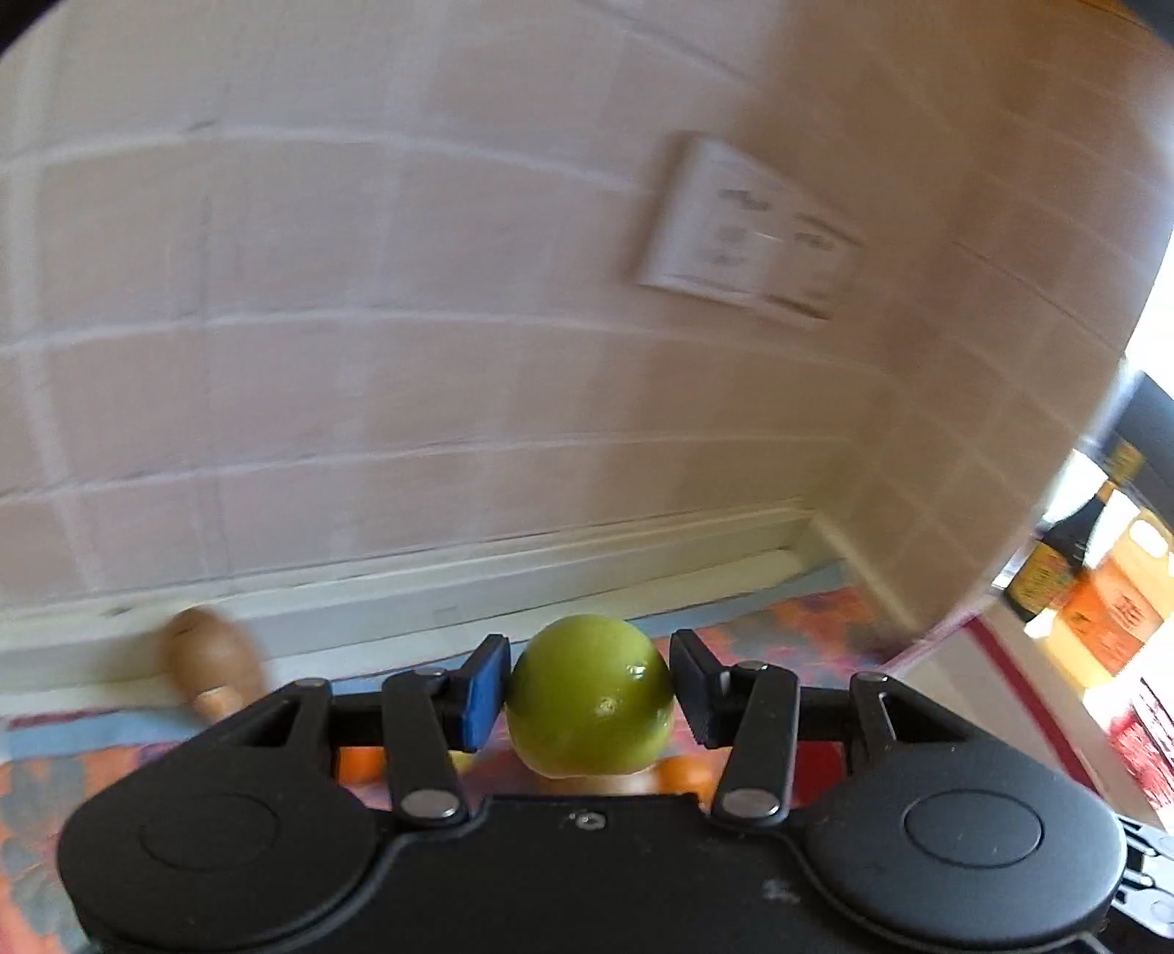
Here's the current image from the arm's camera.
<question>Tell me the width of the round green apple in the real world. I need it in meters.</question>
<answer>0.042</answer>
